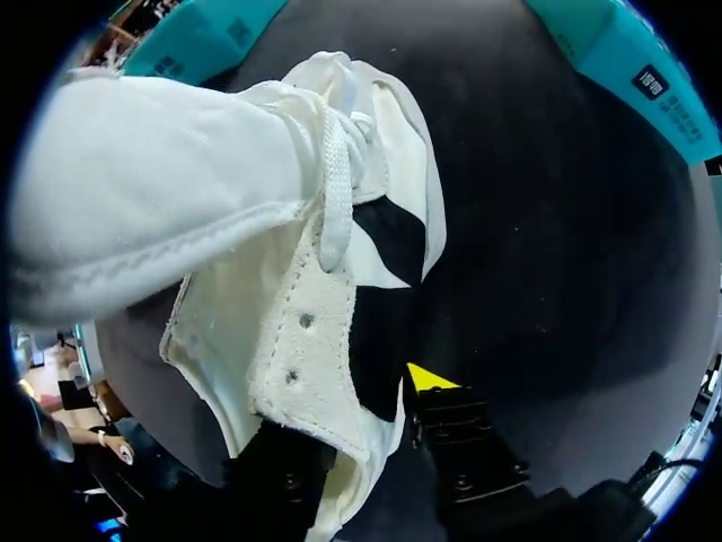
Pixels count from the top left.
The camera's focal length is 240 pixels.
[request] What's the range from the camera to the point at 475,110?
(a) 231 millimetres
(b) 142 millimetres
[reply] (b)
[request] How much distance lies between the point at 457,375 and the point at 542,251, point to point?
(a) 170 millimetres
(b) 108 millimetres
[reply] (b)
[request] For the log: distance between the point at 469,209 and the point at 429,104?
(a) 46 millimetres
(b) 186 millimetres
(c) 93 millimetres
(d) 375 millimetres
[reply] (c)
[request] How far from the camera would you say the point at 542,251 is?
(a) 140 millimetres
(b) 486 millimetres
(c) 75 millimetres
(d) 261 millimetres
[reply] (a)
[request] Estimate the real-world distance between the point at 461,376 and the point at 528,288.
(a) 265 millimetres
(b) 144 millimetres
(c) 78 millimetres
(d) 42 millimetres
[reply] (c)
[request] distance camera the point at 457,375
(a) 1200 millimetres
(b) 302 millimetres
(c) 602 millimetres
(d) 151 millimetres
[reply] (d)
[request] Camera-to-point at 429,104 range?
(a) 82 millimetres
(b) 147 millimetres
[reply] (b)
